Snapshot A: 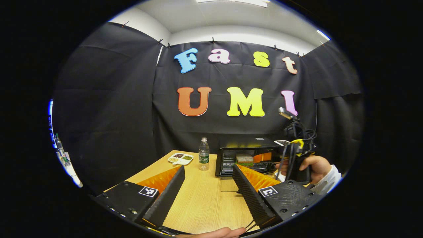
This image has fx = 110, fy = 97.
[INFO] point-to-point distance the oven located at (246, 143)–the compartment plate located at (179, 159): 41.8 cm
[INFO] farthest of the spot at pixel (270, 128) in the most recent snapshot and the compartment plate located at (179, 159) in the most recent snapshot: the spot at pixel (270, 128) in the most recent snapshot
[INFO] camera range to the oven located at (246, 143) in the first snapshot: 49.5 cm
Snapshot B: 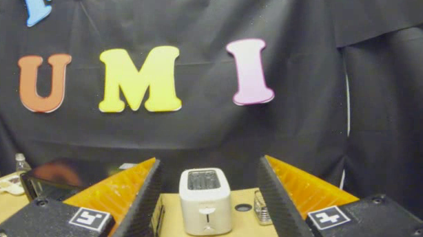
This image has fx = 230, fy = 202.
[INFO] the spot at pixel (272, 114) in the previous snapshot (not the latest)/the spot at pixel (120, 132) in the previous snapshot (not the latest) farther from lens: the spot at pixel (272, 114) in the previous snapshot (not the latest)
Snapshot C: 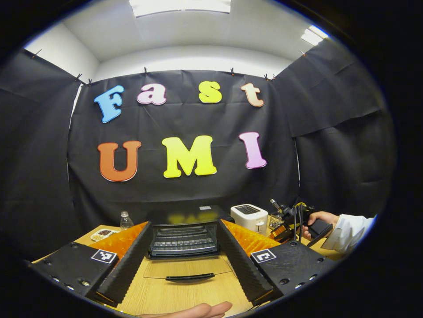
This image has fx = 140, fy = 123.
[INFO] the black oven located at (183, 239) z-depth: 48.6 cm
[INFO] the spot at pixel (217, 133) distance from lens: 95.5 cm
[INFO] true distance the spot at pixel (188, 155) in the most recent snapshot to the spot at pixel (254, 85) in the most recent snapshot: 90.7 cm
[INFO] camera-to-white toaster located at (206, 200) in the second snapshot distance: 51.2 cm
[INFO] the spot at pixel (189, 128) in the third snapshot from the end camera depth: 87.6 cm
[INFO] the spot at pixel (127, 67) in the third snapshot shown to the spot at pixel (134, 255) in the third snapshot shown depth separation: 83.7 cm
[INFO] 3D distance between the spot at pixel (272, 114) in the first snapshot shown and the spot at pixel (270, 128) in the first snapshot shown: 14.8 cm
